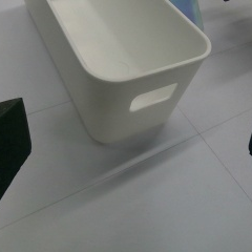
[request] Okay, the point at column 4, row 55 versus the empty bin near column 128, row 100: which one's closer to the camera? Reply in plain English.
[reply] Of the empty bin near column 128, row 100 and the point at column 4, row 55, the one nearer the lens is the empty bin near column 128, row 100.
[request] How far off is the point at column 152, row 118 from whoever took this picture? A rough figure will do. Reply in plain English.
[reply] In camera coordinates, the point at column 152, row 118 has a depth of 21 cm.
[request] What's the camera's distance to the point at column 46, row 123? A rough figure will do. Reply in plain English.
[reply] The camera sees the point at column 46, row 123 at a depth of 22 cm.
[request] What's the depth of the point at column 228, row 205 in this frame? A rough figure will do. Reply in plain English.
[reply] The camera depth at the point at column 228, row 205 is 20 cm.
